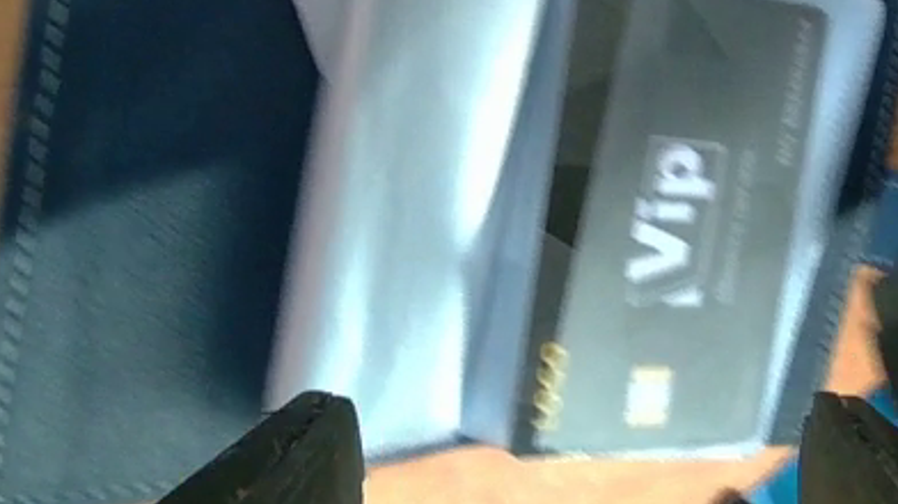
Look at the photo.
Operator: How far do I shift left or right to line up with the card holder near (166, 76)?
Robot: It's 6.5 centimeters left.
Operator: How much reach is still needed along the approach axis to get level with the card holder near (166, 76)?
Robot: Around 5.7 centimeters to go.
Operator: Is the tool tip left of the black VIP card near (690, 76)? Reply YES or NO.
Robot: YES
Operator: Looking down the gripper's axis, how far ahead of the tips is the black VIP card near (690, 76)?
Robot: Looks like 7.6 centimeters.
